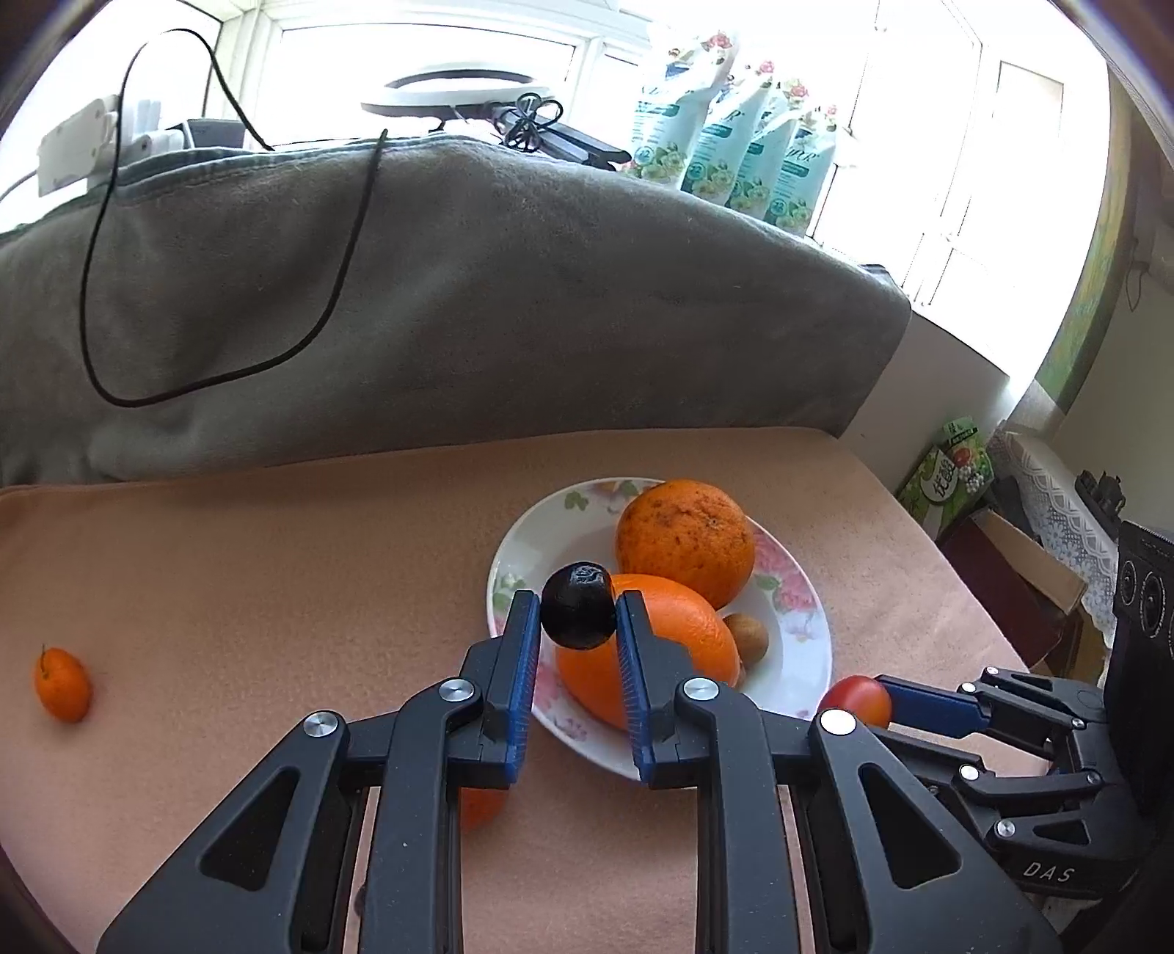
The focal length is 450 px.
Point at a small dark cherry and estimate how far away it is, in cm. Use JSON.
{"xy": [579, 602], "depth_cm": 11.5}
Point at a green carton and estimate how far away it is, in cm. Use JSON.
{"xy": [946, 470], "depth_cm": 58.7}
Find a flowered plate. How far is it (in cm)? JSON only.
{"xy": [509, 547], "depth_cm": 21.3}
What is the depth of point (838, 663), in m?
0.23
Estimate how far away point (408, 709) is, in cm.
7.2
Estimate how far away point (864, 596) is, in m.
0.28
